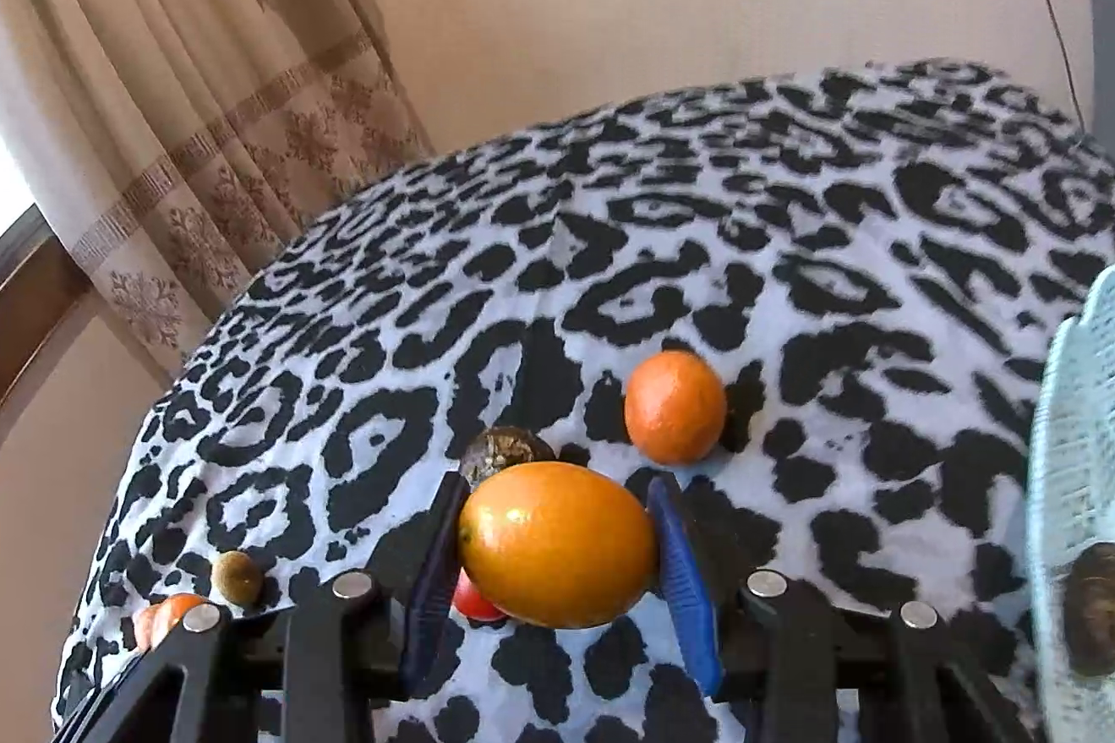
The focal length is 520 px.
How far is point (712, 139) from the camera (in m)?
0.33
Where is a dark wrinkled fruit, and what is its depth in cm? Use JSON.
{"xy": [501, 445], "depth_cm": 19.3}
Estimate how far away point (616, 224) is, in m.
0.29
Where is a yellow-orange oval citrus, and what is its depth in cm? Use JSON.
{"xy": [553, 541], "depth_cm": 9.5}
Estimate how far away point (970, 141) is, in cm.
23.3
